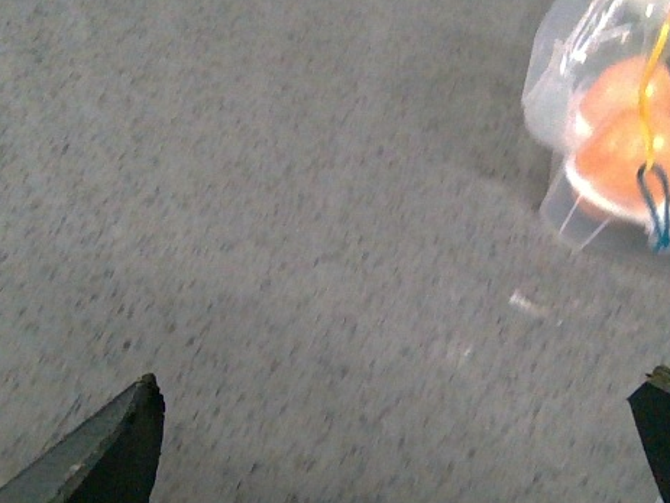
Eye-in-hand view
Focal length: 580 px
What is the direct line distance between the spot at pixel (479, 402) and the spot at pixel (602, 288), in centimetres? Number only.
9.2
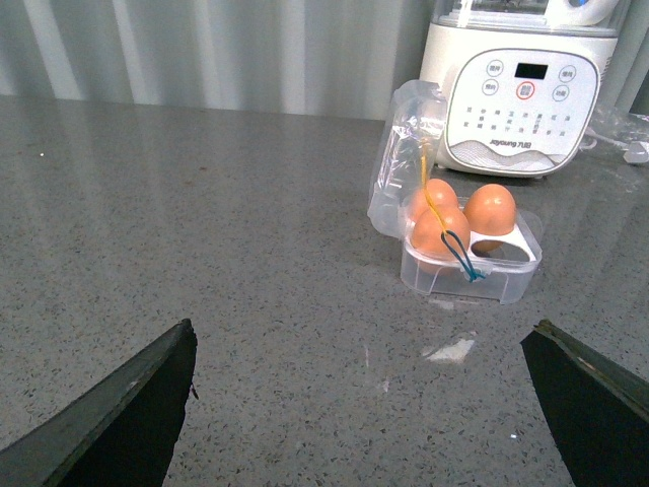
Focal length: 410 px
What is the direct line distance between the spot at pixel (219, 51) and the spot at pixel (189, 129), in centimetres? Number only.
15.9
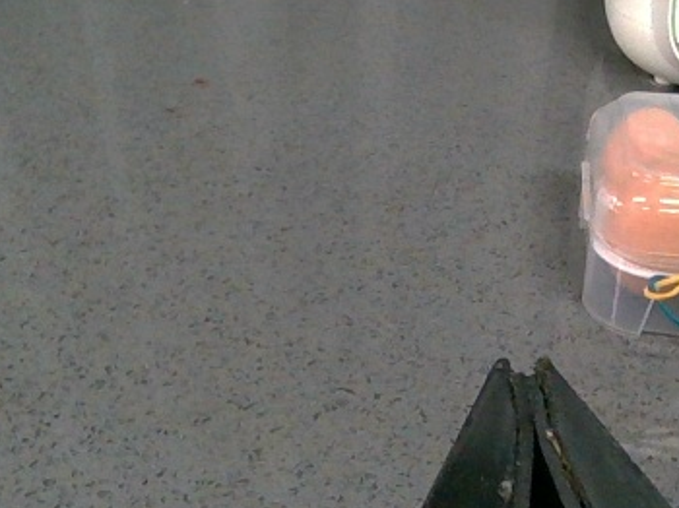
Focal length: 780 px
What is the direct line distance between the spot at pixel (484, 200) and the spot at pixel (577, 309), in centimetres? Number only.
9.3
